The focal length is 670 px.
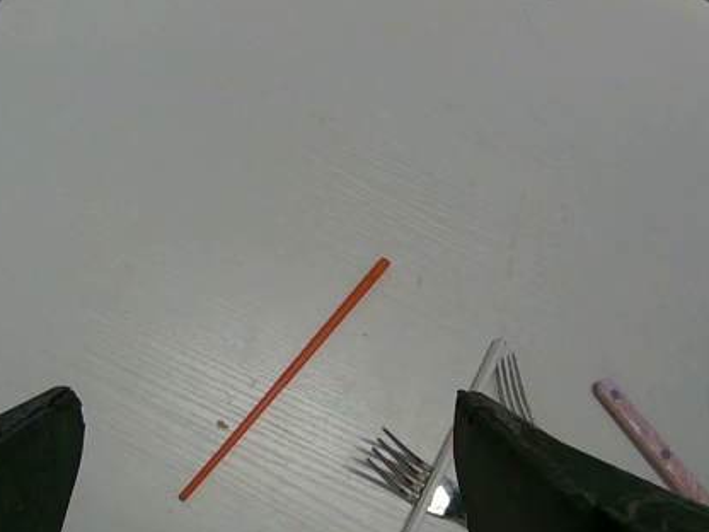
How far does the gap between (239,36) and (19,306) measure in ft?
0.76

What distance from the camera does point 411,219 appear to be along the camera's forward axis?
44.3 centimetres

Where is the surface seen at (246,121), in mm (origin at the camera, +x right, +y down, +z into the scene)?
(-70, -92, 437)

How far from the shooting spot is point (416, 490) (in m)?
0.38

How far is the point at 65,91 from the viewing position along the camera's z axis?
1.352 ft

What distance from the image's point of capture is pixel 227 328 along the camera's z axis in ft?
1.26

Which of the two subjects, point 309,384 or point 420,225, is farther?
point 420,225

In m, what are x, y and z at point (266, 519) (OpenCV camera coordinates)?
(-0.047, 0.137, 0.349)

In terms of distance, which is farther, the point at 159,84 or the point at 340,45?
the point at 340,45

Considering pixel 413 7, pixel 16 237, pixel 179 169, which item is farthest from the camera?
pixel 413 7

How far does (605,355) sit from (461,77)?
0.22 m

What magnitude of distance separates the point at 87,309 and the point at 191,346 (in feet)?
0.20

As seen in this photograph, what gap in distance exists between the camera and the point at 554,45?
0.53 m

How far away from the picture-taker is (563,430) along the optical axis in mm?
416

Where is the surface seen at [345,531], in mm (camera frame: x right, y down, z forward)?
(-5, 146, 358)

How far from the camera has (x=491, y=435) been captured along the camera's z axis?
4.79 inches

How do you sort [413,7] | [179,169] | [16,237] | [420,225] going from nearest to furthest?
1. [16,237]
2. [179,169]
3. [420,225]
4. [413,7]

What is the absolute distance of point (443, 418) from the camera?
0.40 metres

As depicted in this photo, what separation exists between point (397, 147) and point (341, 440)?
20.0 cm

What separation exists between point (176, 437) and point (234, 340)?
65 millimetres

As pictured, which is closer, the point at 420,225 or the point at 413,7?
the point at 420,225

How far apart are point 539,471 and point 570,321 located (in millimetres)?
366

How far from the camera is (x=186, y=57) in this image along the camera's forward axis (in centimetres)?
44.4
